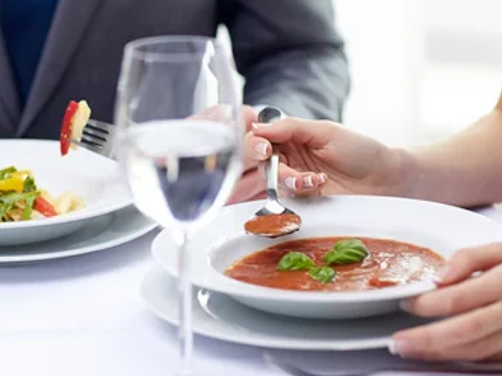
Work out how far the wine glass at (182, 178) is from the camera's viewpoint. Answer: Depth: 0.99 meters.
How far away from the viewer does the spoon at (272, 206) sit? Answer: Depth: 1.26 meters.
Tell me the distance between the camera and the white plate at (328, 224). Answer: It's roughly 1.24 meters from the lens.
What distance separates the tomato soup from the camera? Answer: That's 1.14 meters.
Is the distance from the camera to pixel (9, 293) smaller than the distance from the camera to pixel (38, 18)? Answer yes or no. Answer: Yes
